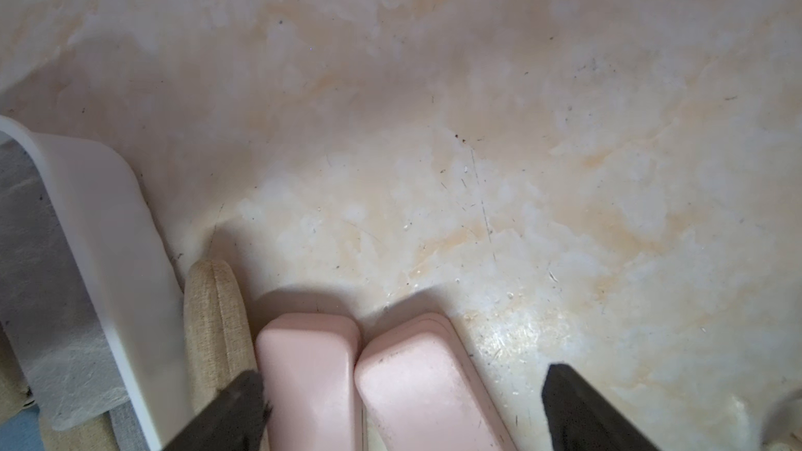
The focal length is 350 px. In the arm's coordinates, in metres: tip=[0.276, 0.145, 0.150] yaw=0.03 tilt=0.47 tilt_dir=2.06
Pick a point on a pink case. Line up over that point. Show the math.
Pink case: pixel (431, 408)
Spot straight below the gripper: (450, 271)
Gap right in the picture: about -0.009 m
Gap up in the picture: about -0.075 m
Picture right, in the arm's axes = (cos(yaw), sin(yaw)) = (cos(0.03), sin(0.03)) = (1.000, 0.030)
Picture up, in the arm's axes = (-sin(yaw), cos(yaw)) = (-0.030, 1.000)
Move = gap right * picture right + gap up * picture up = -0.009 * (1.000, 0.030) + (-0.075) * (-0.030, 1.000) = (-0.007, -0.075) m
Goal = tip + move = (0.276, 0.145) + (-0.007, -0.075) = (0.269, 0.070) m
Distance to move = sqrt((-0.007)^2 + (-0.075)^2) = 0.075 m
Already lined up (within 0.02 m)? 0.075 >= 0.02, so no
